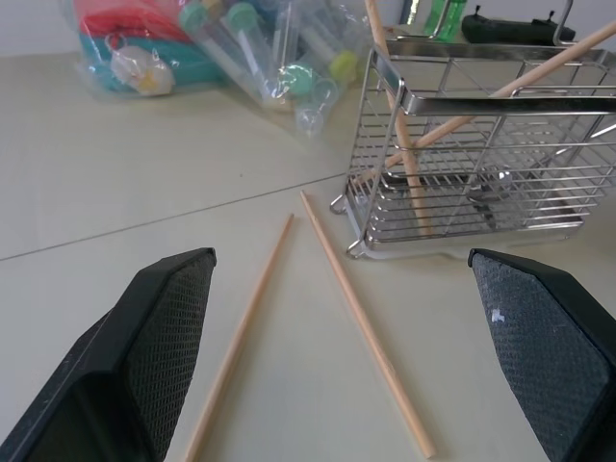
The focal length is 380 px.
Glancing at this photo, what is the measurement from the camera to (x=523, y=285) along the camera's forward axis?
0.08m

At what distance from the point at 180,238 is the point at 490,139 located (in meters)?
0.24

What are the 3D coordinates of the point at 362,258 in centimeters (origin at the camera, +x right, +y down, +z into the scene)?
(4.5, 2.1, 30.7)

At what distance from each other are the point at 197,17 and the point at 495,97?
0.35 meters

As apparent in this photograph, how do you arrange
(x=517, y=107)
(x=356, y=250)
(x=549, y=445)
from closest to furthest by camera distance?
(x=549, y=445)
(x=517, y=107)
(x=356, y=250)

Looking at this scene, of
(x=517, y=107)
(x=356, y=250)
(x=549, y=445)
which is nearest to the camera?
(x=549, y=445)

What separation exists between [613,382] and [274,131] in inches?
15.95

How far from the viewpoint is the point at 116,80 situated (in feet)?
1.42

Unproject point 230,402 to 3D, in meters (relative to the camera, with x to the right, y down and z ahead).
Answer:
(-0.042, 0.095, 0.211)

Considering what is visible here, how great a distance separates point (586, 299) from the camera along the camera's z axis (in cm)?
6.7

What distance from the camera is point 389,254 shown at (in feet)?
1.00

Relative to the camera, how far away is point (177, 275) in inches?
3.02

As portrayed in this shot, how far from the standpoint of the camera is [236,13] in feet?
1.43

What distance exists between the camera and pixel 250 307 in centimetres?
25.7

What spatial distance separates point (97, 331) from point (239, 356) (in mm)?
179

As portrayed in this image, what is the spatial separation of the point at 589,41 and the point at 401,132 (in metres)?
0.12

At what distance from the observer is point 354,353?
0.794 ft

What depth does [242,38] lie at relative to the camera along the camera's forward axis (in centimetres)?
42.6

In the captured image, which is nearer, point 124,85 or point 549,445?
point 549,445

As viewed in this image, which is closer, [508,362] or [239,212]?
[508,362]

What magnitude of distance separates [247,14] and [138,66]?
13.9cm

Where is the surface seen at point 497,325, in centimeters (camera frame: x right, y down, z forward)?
(4.6, 2.2, 9.0)

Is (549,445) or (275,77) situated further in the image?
(275,77)
